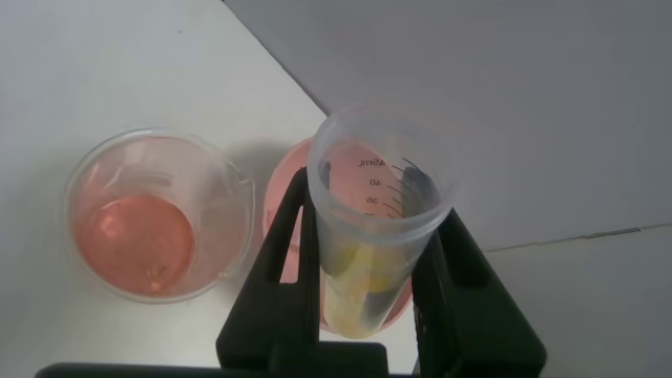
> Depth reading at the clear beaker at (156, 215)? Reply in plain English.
Seen from the camera, the clear beaker at (156, 215) lies at a depth of 0.242 m.
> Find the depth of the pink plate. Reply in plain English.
The z-distance from the camera to the pink plate is 0.254 m.
